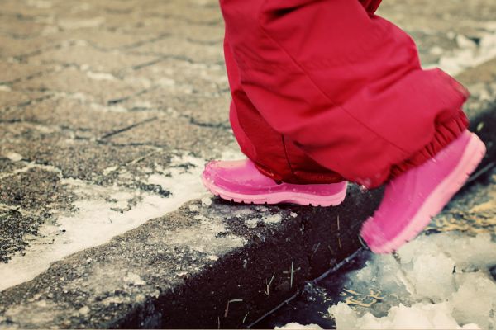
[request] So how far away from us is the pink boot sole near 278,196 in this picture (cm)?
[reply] 111.8 cm.
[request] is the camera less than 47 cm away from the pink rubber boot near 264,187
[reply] No.
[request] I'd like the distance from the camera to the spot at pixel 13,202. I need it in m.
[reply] 1.134 m.
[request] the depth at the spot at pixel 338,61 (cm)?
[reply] 95.3 cm.
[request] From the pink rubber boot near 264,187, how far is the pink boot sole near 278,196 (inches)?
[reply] 0.8 in.
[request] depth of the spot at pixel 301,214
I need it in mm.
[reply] 1118 mm.
